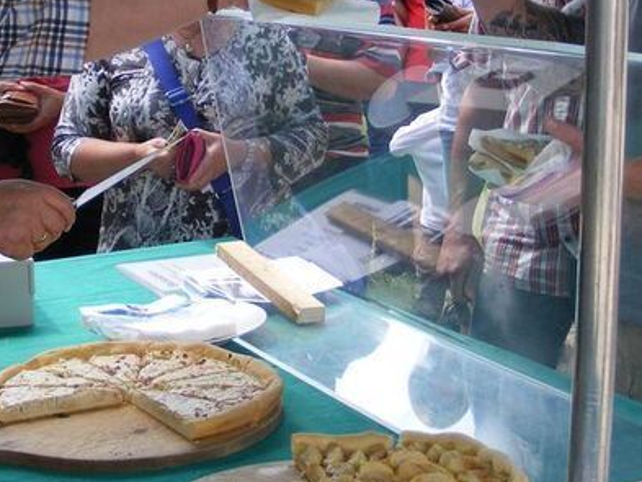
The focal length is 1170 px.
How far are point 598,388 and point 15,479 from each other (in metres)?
0.77

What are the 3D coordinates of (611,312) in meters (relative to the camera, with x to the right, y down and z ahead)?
(0.28, 0.07, 1.18)

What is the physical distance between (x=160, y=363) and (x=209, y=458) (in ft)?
1.07

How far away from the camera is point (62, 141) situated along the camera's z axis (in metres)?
2.99

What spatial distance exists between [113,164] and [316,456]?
1.52 m

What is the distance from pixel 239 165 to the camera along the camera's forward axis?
2.39 metres

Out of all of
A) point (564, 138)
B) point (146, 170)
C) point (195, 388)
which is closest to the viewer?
point (564, 138)

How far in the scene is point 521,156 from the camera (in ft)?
5.10

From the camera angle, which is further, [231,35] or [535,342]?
[231,35]

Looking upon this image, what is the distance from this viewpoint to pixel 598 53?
1126 millimetres

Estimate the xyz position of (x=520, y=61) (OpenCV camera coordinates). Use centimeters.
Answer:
(25, -23, 151)

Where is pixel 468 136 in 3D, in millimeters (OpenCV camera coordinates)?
(203, -146, 1648)

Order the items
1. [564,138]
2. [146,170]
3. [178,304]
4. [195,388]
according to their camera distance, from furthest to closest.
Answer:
[146,170] → [178,304] → [195,388] → [564,138]

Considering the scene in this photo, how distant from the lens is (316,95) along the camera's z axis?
201cm

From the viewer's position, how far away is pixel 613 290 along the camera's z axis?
1165 mm

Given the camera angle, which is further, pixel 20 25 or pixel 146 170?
pixel 146 170

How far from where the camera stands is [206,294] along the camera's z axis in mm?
2302

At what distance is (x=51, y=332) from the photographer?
86.0 inches

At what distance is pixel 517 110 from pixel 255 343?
736mm

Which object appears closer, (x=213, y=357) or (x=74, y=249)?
(x=213, y=357)

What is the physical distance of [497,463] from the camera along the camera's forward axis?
1475mm

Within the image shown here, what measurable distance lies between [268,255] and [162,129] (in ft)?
2.15

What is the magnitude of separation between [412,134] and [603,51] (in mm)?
650
